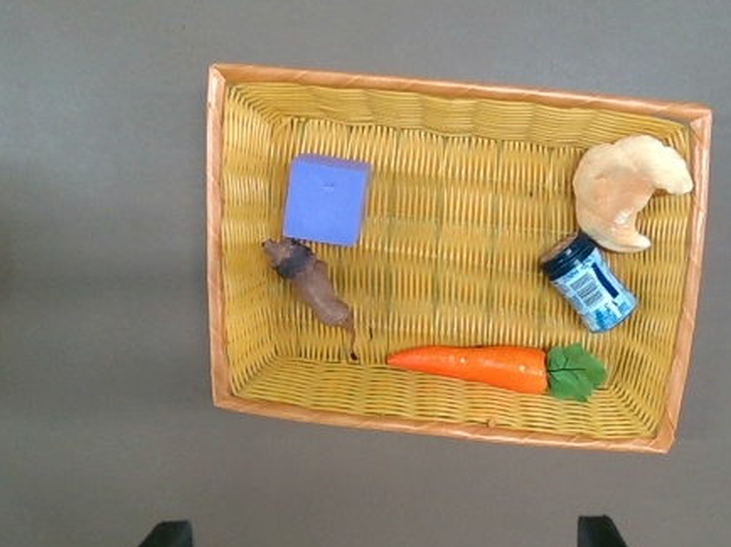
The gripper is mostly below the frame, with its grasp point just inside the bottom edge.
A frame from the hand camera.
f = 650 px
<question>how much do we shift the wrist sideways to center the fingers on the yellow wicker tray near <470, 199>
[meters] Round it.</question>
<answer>0.05 meters right</answer>
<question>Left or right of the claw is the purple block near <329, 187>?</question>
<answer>left</answer>
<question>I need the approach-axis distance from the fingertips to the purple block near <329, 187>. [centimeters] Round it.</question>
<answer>37 centimeters</answer>
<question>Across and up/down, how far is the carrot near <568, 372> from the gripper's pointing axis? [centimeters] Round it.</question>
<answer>13 centimeters right; 6 centimeters down</answer>
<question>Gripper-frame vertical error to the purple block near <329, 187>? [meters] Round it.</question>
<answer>0.10 meters up</answer>
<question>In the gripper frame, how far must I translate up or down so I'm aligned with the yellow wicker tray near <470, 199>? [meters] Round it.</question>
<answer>0.09 meters up</answer>
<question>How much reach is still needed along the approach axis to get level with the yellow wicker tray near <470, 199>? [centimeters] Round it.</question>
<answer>42 centimeters</answer>
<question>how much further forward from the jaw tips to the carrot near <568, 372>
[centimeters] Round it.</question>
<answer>40 centimeters</answer>
